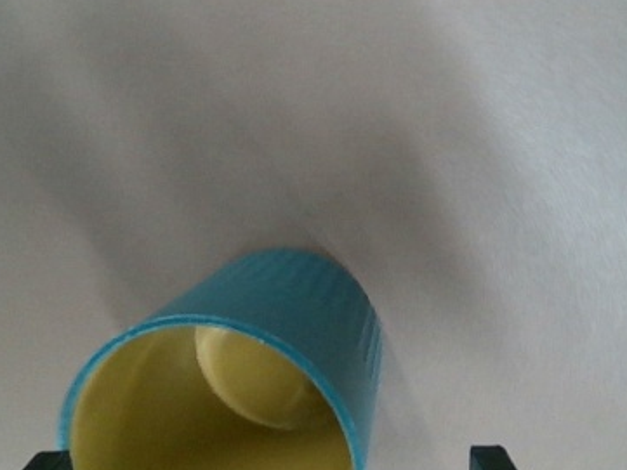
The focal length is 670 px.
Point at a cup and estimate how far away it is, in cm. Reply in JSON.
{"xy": [217, 422], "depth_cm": 24.7}
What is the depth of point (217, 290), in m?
0.20
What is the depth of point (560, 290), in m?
0.24
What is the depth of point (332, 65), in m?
0.24
